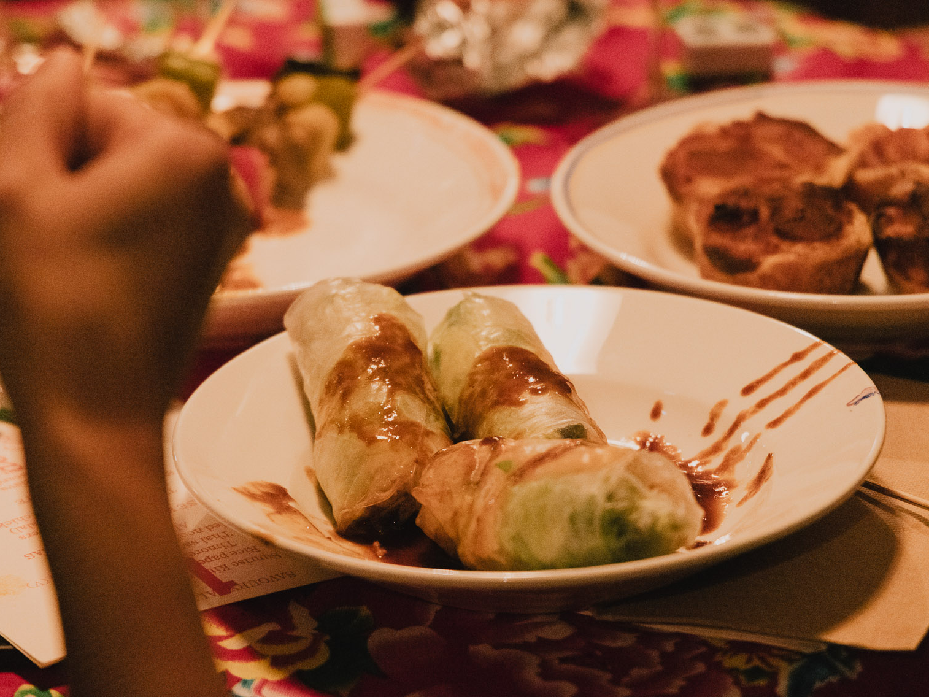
The rice paper roll at pixel [555, 503] has a depth from the camera of 37.4 centimetres.
A grasp on the rice paper roll at pixel [555, 503] requires a jaw opening of about 3.6 centimetres.
Tip to tip, the white plate with rice paper rolls at pixel [526, 436] measures about 23.8 centimetres.
In the real world, the longest dimension of the rice paper roll at pixel [555, 503] is about 8.3 centimetres.
